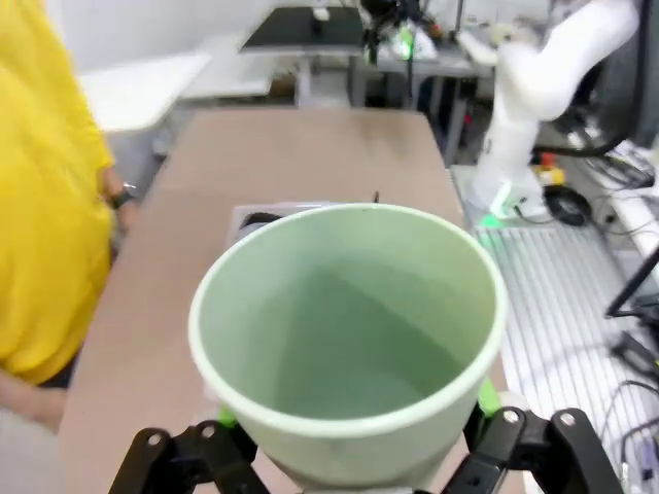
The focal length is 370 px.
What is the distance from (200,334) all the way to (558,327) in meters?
0.762

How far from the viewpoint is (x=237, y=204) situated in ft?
2.159

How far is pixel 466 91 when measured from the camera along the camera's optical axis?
5.648ft

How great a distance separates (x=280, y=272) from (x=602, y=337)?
80.2 centimetres

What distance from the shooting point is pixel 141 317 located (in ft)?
1.623

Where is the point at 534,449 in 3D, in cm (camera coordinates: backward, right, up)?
(-8.3, 5.7, -5.5)

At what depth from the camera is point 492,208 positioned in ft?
2.735

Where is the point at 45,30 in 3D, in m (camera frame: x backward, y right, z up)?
(-0.353, -0.410, 0.321)

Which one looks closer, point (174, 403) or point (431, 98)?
point (174, 403)

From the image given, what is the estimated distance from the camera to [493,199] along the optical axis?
822 millimetres

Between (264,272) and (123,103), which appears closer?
(264,272)

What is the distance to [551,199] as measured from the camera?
866 millimetres

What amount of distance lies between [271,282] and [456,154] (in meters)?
2.044

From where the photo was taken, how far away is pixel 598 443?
0.070 metres

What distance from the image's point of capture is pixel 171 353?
46.1cm

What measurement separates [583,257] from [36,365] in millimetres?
1120

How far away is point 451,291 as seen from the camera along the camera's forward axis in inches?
4.42

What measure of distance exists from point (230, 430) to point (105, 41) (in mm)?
2282

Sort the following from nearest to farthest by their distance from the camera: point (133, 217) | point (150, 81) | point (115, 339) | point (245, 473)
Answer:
point (245, 473)
point (115, 339)
point (133, 217)
point (150, 81)

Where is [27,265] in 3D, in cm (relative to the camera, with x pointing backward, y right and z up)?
(-37.0, -39.1, -1.6)

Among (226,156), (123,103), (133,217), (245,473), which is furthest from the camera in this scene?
(123,103)

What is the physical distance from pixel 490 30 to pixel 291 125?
5.877 feet

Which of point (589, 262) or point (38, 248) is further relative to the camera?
point (589, 262)
